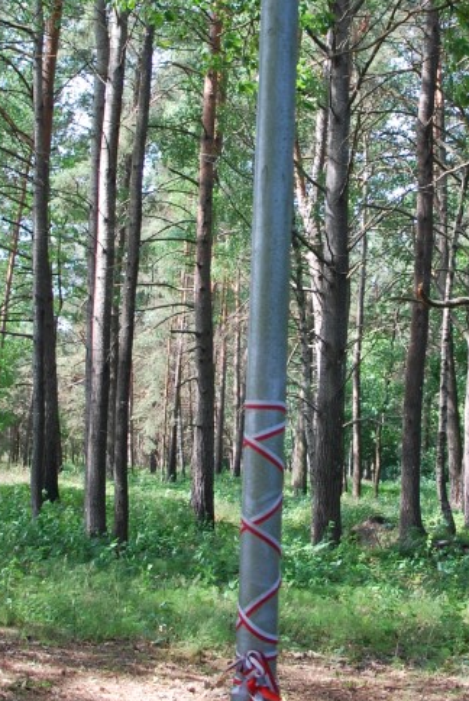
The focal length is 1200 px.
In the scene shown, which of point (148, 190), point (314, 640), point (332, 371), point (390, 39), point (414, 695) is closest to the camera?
point (414, 695)

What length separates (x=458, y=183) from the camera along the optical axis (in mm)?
24135

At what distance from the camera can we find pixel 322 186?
18.4m

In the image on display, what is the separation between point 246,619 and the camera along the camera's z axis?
3148 mm

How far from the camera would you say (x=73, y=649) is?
10931mm

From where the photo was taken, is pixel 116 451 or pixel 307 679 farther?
pixel 116 451

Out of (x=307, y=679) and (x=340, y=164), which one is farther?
(x=340, y=164)

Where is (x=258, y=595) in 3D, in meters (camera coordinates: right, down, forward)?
(0.06, 0.62, 3.14)

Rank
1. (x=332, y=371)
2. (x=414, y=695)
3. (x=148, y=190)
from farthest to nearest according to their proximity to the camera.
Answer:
(x=148, y=190), (x=332, y=371), (x=414, y=695)

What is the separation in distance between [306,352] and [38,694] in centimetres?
1792

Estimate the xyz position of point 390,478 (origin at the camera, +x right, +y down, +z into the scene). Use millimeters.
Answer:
(7235, 5866, 56349)

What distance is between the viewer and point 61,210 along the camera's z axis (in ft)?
102

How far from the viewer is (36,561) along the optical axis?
14831mm

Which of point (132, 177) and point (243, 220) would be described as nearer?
point (132, 177)

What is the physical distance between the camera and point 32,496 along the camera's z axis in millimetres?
18910

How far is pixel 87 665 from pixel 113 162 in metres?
8.29

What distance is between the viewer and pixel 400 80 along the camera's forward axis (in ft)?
85.7

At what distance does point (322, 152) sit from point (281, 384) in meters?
17.0

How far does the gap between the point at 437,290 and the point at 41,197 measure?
17702mm

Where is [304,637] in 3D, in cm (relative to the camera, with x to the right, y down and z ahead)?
(67, 271, 1172)

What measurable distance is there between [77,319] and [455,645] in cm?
2975

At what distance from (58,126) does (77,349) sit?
76.6 ft

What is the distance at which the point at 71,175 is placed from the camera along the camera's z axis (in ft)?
112
